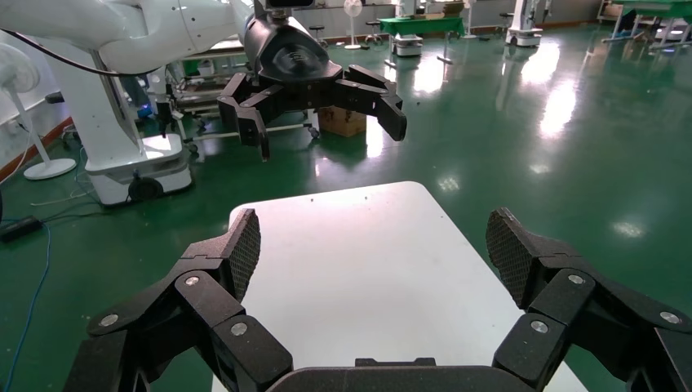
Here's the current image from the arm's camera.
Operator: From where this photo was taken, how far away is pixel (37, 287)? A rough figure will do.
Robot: ~1.8 m
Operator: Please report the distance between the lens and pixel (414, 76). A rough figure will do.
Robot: ~4.8 m
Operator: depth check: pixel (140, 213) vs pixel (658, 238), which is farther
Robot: pixel (140, 213)
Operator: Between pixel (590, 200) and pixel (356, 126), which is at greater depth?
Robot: pixel (356, 126)
